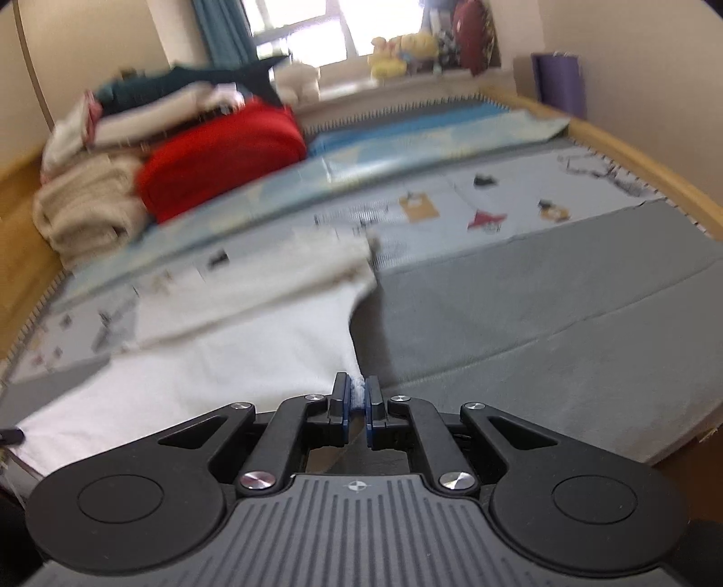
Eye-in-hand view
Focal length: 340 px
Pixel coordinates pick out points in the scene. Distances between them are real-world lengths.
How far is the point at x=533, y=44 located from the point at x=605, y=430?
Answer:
about 168.0 cm
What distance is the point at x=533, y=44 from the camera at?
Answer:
about 107.5 cm
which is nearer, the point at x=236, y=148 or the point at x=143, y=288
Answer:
the point at x=143, y=288
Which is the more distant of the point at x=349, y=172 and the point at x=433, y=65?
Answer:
the point at x=433, y=65
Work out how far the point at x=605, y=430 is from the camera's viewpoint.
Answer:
about 25.2 cm
